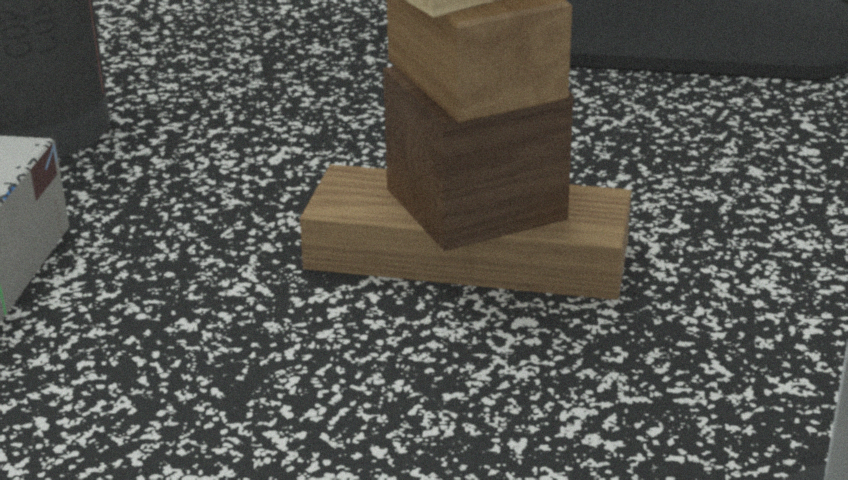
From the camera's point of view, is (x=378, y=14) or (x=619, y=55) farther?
(x=378, y=14)

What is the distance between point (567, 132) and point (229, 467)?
0.524 feet

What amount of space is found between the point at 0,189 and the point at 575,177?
223 millimetres

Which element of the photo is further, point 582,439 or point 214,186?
point 214,186

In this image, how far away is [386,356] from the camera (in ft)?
1.517

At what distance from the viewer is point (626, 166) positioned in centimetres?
57.3

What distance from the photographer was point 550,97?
18.12 inches

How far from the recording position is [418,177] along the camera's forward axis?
1.582 feet

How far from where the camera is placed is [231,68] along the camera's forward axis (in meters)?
0.663

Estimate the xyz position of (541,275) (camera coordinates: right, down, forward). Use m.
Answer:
(0.041, 0.012, 0.489)

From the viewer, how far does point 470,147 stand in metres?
0.460

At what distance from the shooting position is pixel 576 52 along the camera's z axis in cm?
65.2

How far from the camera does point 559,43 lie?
1.482 ft

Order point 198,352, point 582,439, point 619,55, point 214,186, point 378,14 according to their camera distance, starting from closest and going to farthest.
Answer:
point 582,439, point 198,352, point 214,186, point 619,55, point 378,14

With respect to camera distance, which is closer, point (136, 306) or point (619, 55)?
point (136, 306)

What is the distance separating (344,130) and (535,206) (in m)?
0.146

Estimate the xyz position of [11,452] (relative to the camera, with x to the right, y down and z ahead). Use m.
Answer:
(-0.124, 0.064, 0.423)

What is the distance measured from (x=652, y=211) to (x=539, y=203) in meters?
0.075

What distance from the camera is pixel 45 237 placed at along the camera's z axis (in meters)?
0.515

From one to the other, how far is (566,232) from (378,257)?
68 mm

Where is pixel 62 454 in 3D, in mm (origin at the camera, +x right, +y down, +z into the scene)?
(-109, 65, 422)

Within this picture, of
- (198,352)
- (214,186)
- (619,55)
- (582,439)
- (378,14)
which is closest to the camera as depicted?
(582,439)

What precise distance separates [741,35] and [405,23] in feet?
0.815
